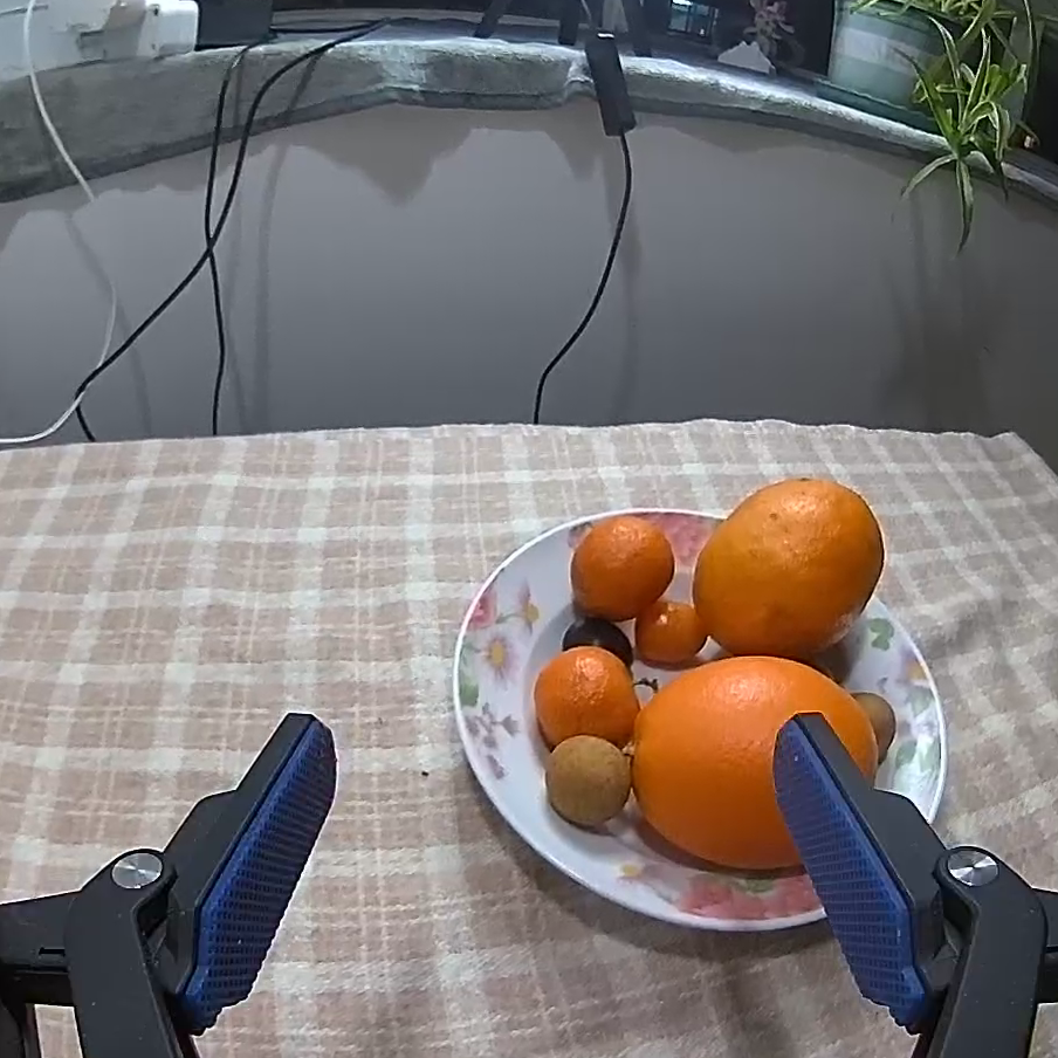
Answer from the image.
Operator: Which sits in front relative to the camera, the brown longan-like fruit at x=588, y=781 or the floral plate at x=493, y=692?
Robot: the brown longan-like fruit
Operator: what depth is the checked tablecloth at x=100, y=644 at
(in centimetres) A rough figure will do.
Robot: about 25cm
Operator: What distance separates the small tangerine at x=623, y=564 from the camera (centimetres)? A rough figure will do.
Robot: about 25cm
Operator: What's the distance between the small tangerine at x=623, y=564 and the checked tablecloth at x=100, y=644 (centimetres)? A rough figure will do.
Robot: about 21cm
